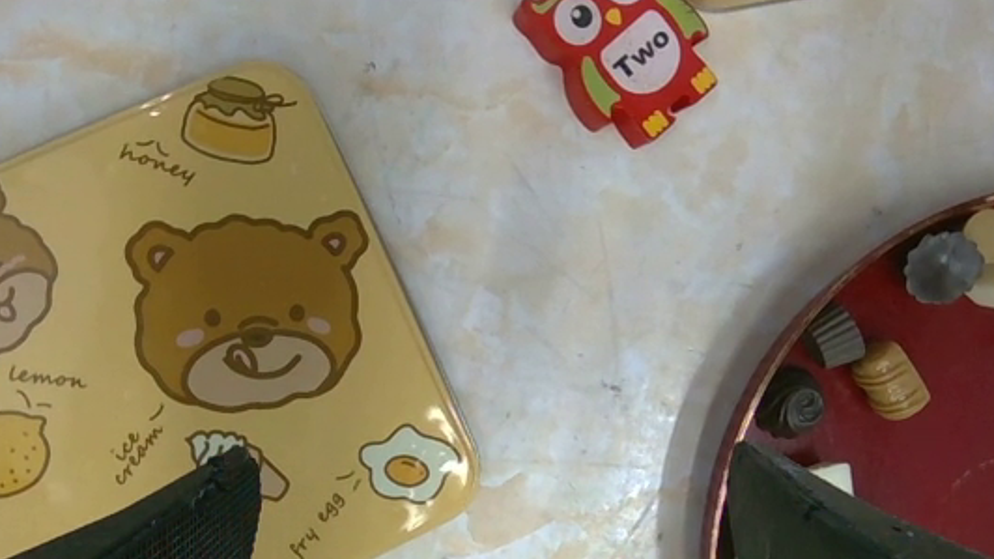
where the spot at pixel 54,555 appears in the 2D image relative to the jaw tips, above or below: below
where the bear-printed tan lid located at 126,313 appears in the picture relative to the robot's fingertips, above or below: above
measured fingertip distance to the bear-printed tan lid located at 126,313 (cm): 18.6
